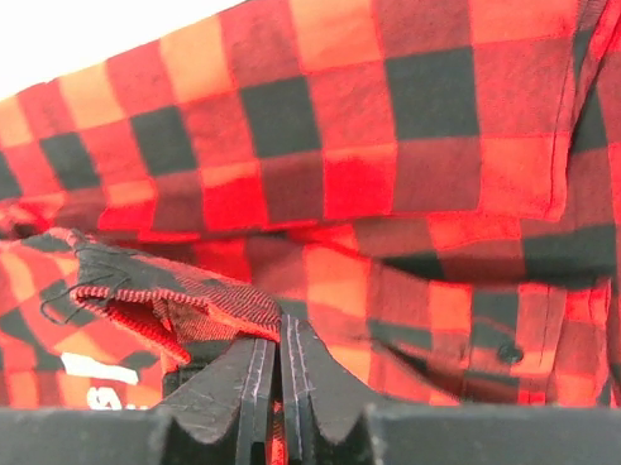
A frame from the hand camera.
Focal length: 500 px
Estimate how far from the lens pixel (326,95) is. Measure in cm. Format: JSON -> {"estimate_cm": 25}
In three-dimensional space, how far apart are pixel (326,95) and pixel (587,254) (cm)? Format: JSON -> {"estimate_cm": 14}
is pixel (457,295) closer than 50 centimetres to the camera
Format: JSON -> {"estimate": true}
